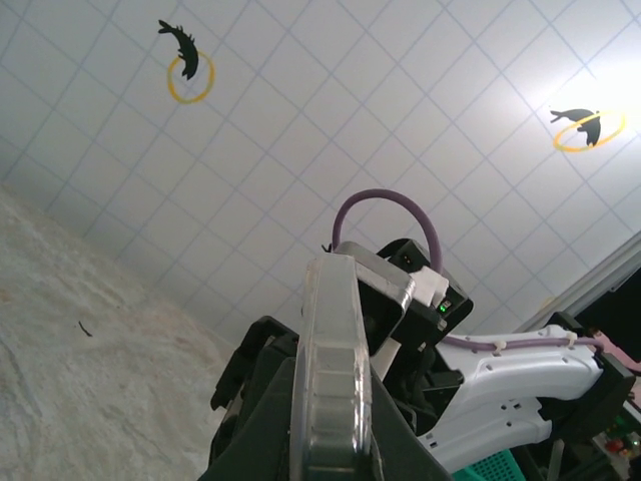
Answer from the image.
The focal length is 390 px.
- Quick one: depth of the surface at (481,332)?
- 76.4 centimetres
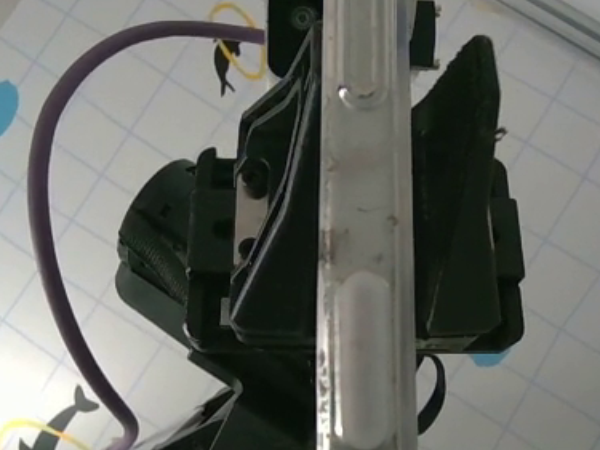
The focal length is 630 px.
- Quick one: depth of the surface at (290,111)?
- 15.9 centimetres
